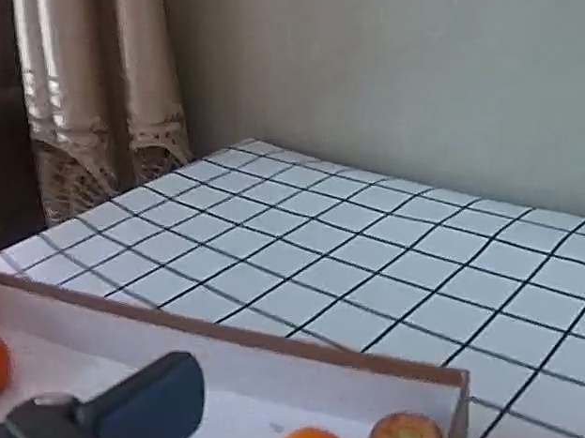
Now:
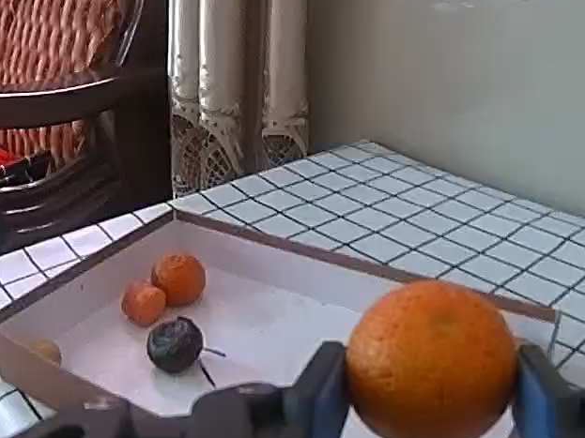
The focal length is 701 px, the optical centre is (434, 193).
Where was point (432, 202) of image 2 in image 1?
[319, 208]
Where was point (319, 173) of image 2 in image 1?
[187, 188]
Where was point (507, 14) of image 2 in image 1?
out of view
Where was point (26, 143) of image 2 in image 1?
out of view
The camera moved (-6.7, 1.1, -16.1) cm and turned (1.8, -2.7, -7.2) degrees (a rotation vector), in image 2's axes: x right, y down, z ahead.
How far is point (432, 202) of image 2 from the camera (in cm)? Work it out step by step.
Same point in image 1: (319, 208)
Lens distortion: small
Without the rotation = (319, 208) rotated by (-1.8, 2.7, 7.2) degrees = (350, 217)
Disparity in x = 350 - 432 = -82 px
Pixels from centre = 350 - 434 = -84 px
Depth = (focal length * move right - pixels from centre * move ahead) / disparity = (701 * (-6.7) - (-84) * (-16.1)) / (-82) = (-4696.7 - 1352.4) / (-82) = -6049.1 / (-82) = 73.8 cm
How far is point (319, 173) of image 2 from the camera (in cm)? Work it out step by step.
Same point in image 1: (187, 188)
Lens distortion: too large to triangulate
Estimated depth ~ 79.0 cm
